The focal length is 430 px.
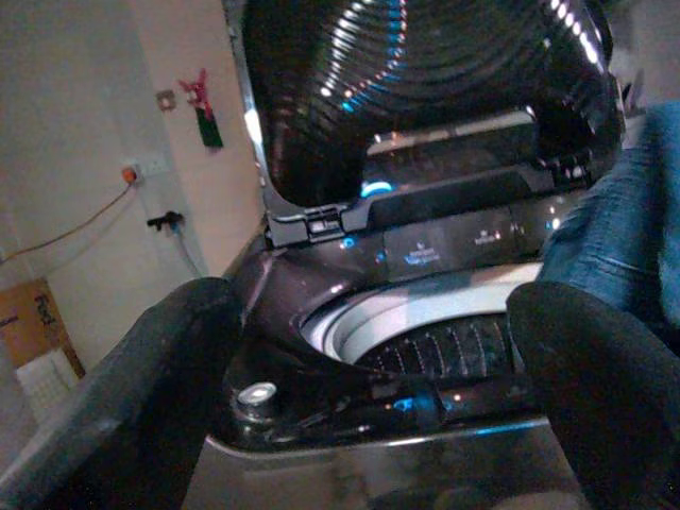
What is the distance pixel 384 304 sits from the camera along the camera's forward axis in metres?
0.581

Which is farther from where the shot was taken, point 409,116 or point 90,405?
point 409,116

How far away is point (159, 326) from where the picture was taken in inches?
2.87

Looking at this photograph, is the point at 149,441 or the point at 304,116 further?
the point at 304,116

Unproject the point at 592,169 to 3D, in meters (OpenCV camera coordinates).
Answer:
(0.286, -0.097, 0.496)

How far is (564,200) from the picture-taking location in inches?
20.16

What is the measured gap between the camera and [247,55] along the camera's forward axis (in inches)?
19.38

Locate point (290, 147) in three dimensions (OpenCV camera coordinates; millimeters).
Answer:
(-62, -124, 503)

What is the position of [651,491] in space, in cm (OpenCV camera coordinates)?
(4.5, 3.4, 6.3)

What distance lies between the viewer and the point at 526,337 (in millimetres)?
95

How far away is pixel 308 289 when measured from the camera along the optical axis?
51.3 cm

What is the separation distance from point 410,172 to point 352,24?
17.9 centimetres

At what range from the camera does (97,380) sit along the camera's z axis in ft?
0.205

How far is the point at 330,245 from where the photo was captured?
53.5cm

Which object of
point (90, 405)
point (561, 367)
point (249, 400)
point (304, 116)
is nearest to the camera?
point (90, 405)

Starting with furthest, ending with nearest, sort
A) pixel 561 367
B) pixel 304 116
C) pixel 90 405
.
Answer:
1. pixel 304 116
2. pixel 561 367
3. pixel 90 405

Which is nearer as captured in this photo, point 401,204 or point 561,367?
point 561,367

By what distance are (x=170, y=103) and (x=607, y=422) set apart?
148.5cm

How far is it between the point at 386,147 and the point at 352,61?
103mm

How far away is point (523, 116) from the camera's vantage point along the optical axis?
493 mm

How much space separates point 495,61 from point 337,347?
378 millimetres

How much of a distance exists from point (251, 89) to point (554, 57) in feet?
1.102

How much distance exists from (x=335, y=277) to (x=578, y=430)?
461 mm
